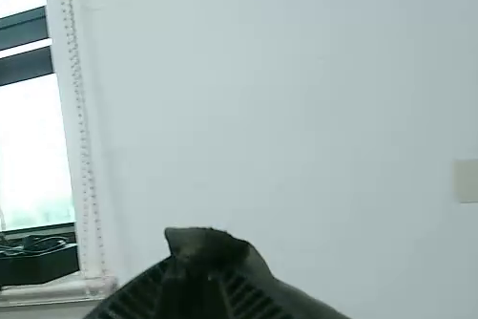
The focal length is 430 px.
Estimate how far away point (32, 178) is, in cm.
104.9
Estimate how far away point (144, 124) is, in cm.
69.6
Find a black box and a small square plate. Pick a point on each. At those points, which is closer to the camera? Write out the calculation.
Black box: pixel (22, 266), depth ~ 75.1 cm
Small square plate: pixel (476, 181), depth ~ 60.2 cm
Depths: 60.2 < 75.1
Answer: small square plate
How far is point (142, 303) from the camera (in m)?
0.106
